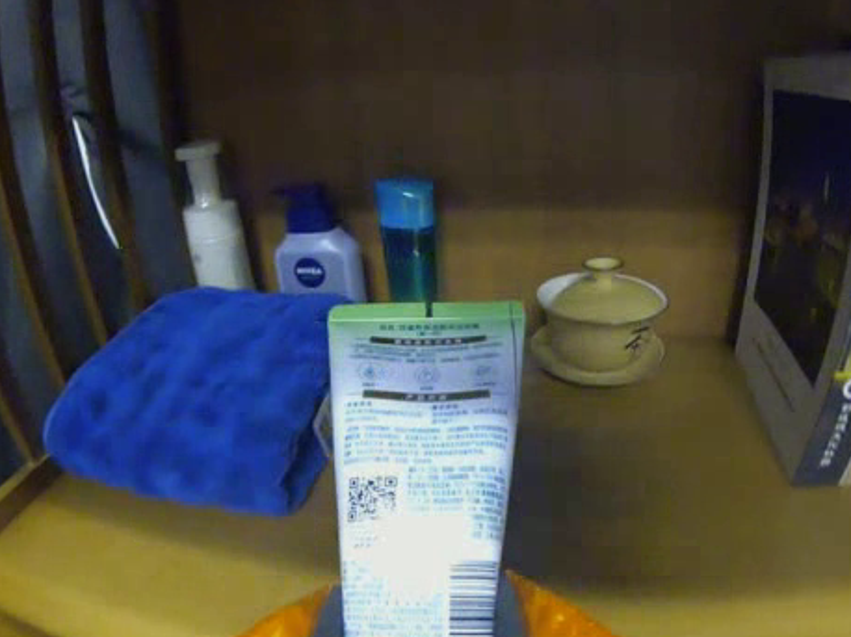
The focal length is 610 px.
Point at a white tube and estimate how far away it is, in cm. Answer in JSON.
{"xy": [422, 528], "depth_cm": 12.2}
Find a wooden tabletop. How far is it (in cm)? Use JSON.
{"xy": [703, 546], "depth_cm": 29.3}
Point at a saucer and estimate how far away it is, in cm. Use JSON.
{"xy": [625, 376], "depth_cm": 43.2}
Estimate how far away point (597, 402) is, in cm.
42.4
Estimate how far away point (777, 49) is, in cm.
33.4
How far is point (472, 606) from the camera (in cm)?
11.9
